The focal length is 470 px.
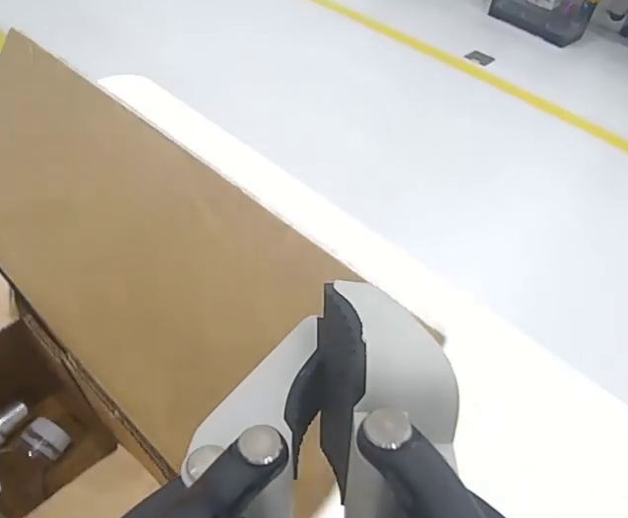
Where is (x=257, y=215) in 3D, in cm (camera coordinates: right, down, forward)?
(-2.3, -1.6, 18.8)

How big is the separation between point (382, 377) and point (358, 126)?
1813 mm

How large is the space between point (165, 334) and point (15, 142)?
14.7 cm

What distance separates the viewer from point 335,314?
11.5 cm

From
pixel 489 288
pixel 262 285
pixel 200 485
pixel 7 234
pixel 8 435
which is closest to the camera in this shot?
pixel 200 485

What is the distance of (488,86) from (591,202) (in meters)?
0.766

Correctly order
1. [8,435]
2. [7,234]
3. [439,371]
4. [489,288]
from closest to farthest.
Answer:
[439,371], [7,234], [8,435], [489,288]

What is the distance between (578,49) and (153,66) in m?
2.055

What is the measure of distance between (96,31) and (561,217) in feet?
6.817

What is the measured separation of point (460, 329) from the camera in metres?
0.457

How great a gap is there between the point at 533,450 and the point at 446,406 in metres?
0.346

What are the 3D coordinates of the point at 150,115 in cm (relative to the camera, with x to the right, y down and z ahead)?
(-22.9, -19.5, 68.4)

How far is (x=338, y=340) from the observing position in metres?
0.112

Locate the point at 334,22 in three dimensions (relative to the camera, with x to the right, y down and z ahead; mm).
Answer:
(87, -1153, 2442)

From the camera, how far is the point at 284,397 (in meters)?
0.097

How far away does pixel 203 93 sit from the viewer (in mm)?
1904

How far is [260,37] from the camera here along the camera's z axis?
226.2 cm

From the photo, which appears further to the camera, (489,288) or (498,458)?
(489,288)

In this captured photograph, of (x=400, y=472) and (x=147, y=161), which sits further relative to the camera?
(x=147, y=161)

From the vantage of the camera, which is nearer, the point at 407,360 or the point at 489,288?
the point at 407,360

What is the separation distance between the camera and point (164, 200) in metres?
0.209

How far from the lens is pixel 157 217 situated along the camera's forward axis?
21.1 centimetres

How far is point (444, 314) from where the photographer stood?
470mm
